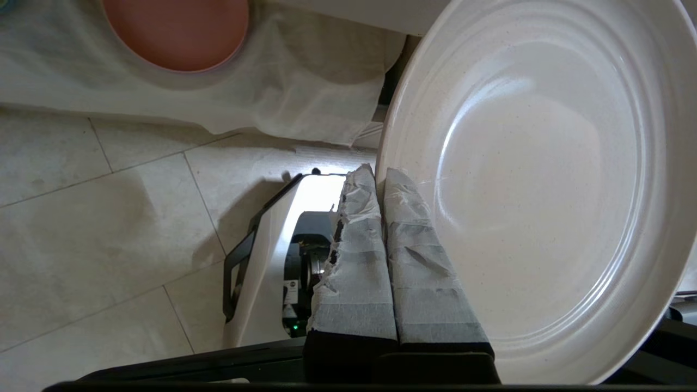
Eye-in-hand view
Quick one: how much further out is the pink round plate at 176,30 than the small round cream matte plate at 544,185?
350 millimetres.
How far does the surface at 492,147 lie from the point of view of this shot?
165 millimetres.
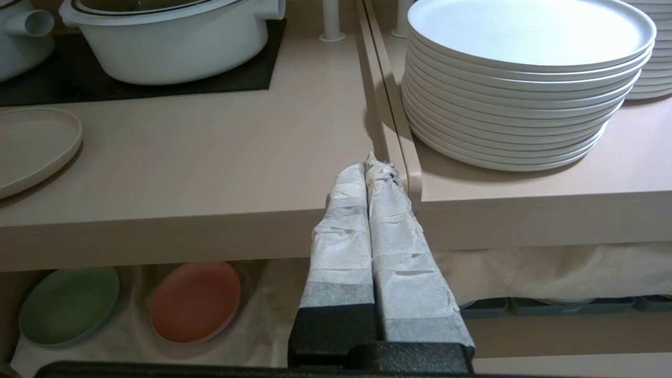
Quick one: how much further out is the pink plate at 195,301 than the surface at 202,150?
305 millimetres.
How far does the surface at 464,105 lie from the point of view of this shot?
331 millimetres.
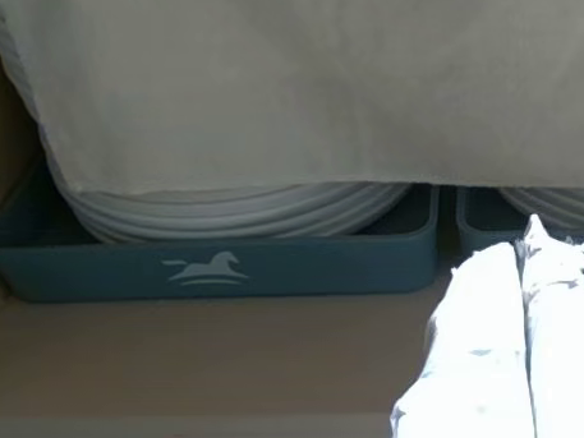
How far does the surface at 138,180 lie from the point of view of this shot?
433 millimetres.
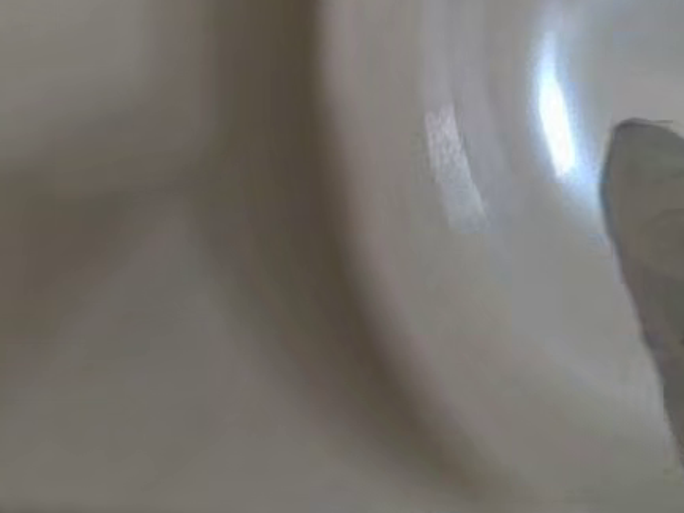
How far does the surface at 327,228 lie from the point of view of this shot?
176 millimetres.
